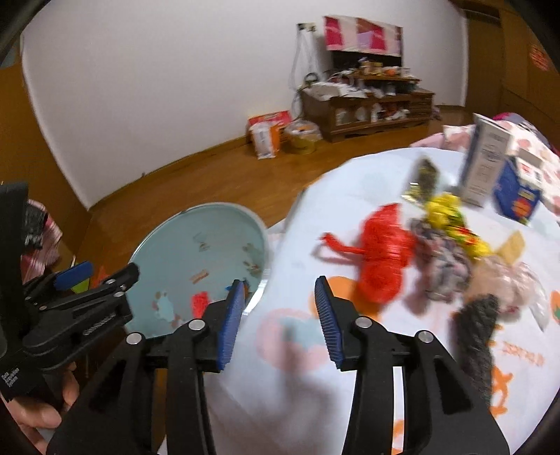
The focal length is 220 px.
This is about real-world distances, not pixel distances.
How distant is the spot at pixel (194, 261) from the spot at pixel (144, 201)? 153 cm.
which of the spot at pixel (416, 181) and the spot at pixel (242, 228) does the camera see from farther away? The spot at pixel (242, 228).
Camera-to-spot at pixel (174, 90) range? 135 cm.
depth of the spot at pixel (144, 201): 154 cm.
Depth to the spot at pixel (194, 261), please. 37 cm.
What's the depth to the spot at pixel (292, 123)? 160 cm.
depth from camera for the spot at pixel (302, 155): 157 cm.
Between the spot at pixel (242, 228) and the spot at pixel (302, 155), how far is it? 139 cm.
